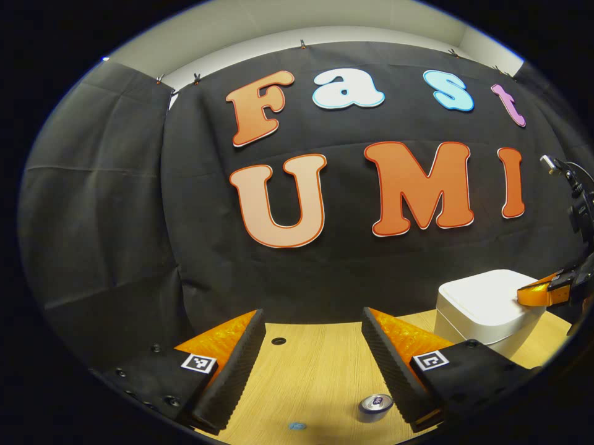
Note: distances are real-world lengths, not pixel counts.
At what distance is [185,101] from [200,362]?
3.259ft

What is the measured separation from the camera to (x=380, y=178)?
0.515m

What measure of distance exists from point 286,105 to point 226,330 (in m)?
0.712

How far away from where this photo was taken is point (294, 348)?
0.493 m

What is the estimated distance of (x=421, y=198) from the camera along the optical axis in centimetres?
49.1

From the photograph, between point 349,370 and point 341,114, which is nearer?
point 349,370

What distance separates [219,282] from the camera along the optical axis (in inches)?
25.55

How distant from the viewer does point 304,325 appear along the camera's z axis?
0.629 metres

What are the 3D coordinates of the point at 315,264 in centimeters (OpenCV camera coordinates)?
(5.7, 14.6, 59.6)

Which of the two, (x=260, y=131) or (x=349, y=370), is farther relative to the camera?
(x=260, y=131)

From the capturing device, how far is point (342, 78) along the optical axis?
516mm

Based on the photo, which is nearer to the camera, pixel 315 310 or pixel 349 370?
pixel 349 370

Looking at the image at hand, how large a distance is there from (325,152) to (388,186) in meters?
0.214

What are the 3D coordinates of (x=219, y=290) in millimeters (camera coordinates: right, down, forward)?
(-285, 277, 647)

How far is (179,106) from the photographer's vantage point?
61.2cm

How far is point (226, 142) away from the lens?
632 millimetres

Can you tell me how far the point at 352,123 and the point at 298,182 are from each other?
274 mm
